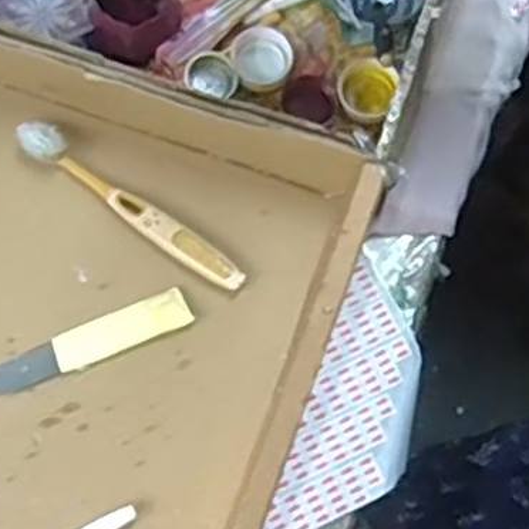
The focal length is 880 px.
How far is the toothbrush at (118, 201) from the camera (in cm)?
44.6
